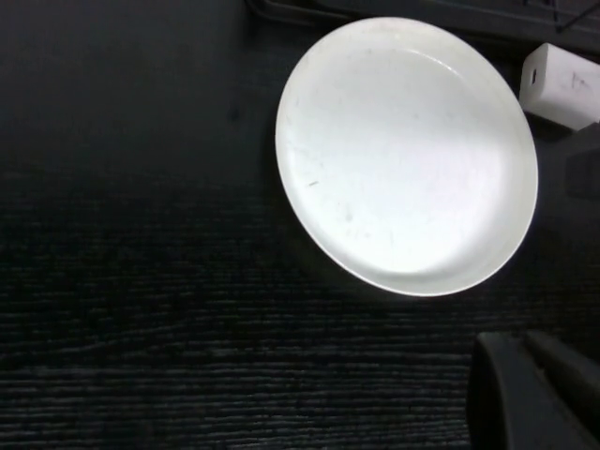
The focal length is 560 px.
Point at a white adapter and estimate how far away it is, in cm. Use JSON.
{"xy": [562, 82], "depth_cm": 42.6}
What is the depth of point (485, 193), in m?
0.422
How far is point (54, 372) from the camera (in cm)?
31.1
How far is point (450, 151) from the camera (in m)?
0.423
